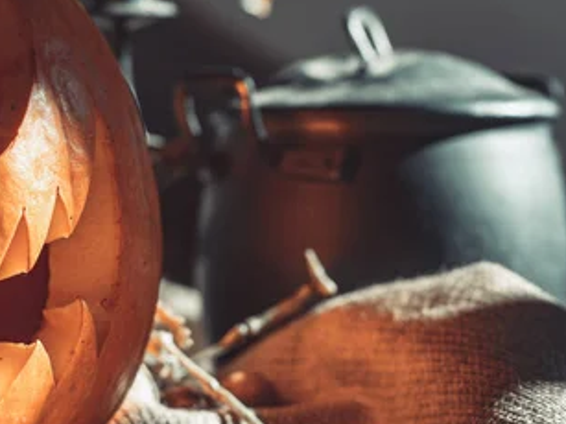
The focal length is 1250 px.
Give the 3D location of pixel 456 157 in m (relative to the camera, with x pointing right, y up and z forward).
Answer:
(0.15, 0.05, 1.09)

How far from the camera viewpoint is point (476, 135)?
1.10 metres

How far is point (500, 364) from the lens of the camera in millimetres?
811

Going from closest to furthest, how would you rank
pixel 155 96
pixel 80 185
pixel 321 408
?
pixel 80 185 < pixel 321 408 < pixel 155 96

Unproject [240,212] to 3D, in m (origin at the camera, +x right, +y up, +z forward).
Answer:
(-0.04, 0.00, 1.14)

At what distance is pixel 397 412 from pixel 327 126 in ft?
1.03

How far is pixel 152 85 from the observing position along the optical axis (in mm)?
2832

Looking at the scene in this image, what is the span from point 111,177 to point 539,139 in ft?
1.69

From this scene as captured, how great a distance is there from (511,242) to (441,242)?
2.9 inches

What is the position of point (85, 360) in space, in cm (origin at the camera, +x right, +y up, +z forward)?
(-12, -9, 74)

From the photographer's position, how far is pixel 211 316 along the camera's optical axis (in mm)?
1177

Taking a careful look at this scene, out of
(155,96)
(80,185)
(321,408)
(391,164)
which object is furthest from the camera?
(155,96)

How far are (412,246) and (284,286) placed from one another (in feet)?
0.39

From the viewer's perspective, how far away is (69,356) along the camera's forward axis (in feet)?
2.40

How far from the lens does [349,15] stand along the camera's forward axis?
120 centimetres

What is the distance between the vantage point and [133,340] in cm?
78

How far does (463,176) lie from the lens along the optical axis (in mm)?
1089

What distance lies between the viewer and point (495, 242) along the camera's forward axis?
1096mm

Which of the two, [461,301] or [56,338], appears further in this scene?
[461,301]

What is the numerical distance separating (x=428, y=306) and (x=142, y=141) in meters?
0.24

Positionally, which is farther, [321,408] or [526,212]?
[526,212]

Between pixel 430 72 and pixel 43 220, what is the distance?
0.54 meters
